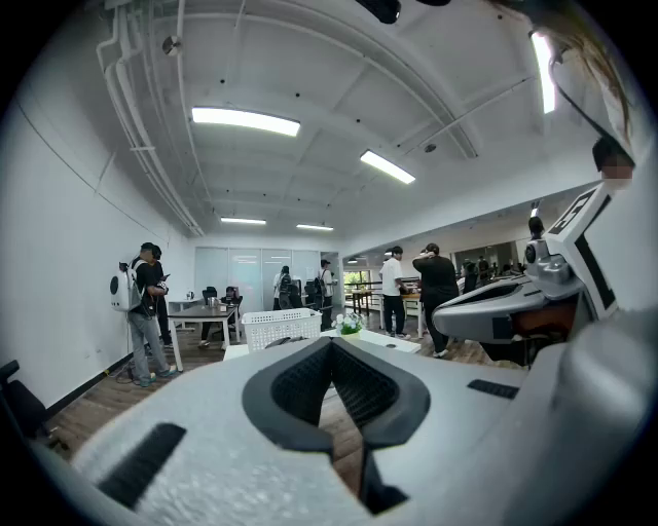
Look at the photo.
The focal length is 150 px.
<question>Roughly how far is pixel 185,259 from pixel 384,182 in the actual scene?
[A] 12.67 m
[B] 3.07 m
[C] 6.23 m</question>
<answer>[C] 6.23 m</answer>
<question>When you look at this picture and think about how far things are from the camera, which would you say is nearer, pixel 243,310 or pixel 384,182?
[A] pixel 384,182
[B] pixel 243,310</question>
<answer>[A] pixel 384,182</answer>
<question>Under 6 m from the camera, pixel 185,259?
[A] No
[B] Yes</question>
<answer>[B] Yes</answer>
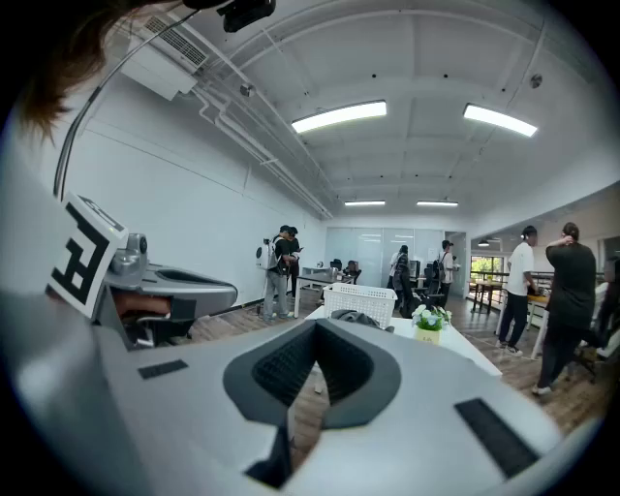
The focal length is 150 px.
<question>Roughly how far is pixel 304,223 from pixel 374,254 in the actual scene?
[A] 0.82 m
[B] 0.44 m
[C] 2.82 m
[D] 1.52 m</question>
<answer>[C] 2.82 m</answer>
<question>When you look at this picture and think about how far things are from the camera, which would you say is nearer, pixel 363,211 or pixel 292,113?
[A] pixel 363,211
[B] pixel 292,113</question>
<answer>[B] pixel 292,113</answer>
<question>Under 1.3 m from the camera, pixel 187,196?
[A] Yes
[B] No</question>
<answer>[B] No</answer>
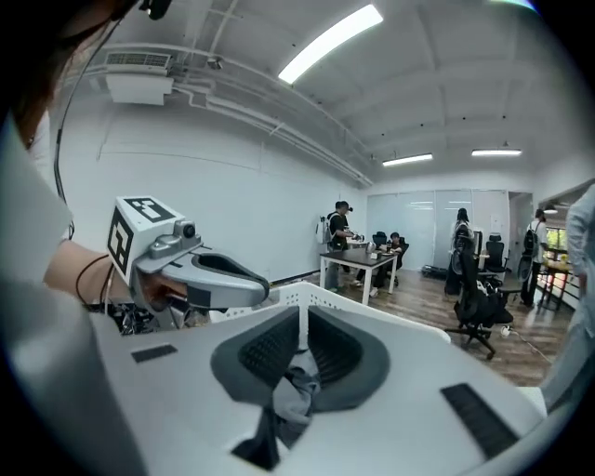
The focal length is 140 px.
<question>Roughly how far is pixel 363,193 from pixel 421,295 in the actual scene?
[A] 1.83 m
[B] 3.87 m</question>
<answer>[B] 3.87 m</answer>
<question>When you look at this picture and think about how far things are from the camera, which would you say is nearer, pixel 292,132 or pixel 238,293?
[A] pixel 238,293
[B] pixel 292,132</question>
<answer>[A] pixel 238,293</answer>
<question>Under 10 m from the camera, pixel 363,193?
[A] No
[B] Yes</question>
<answer>[B] Yes</answer>
